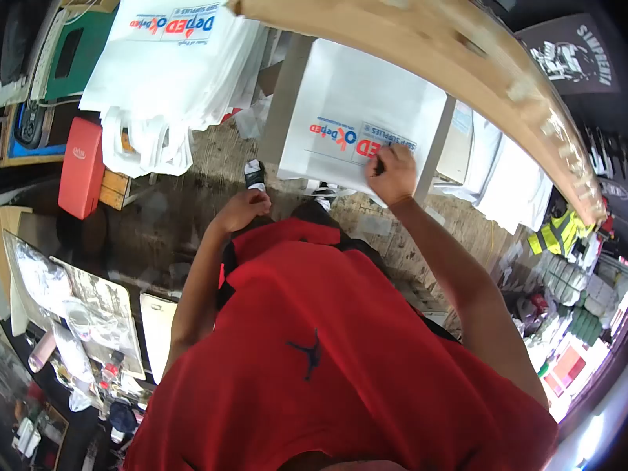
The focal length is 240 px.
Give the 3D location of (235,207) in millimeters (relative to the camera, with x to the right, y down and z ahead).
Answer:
(-149, -53, 443)

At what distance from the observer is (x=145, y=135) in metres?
0.360

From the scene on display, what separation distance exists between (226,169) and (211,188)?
0.140m

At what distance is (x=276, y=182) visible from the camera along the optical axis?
1.308 metres

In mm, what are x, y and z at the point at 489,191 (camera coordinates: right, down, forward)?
(684, -164, 747)

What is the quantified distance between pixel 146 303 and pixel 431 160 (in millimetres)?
868

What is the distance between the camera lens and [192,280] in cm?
39.3

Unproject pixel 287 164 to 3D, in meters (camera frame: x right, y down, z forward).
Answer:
(-0.049, -0.134, 0.445)

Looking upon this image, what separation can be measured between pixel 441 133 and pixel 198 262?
0.556 meters

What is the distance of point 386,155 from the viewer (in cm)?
41.6

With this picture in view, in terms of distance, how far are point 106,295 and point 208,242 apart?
533 millimetres

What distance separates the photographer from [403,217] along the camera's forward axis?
0.431 m

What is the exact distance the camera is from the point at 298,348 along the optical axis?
8.70 inches

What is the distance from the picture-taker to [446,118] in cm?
42.5

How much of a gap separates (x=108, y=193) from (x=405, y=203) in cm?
105.6

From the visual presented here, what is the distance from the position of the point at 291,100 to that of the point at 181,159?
0.259 metres

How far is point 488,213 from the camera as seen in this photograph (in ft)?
2.377

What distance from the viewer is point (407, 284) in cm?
164.1
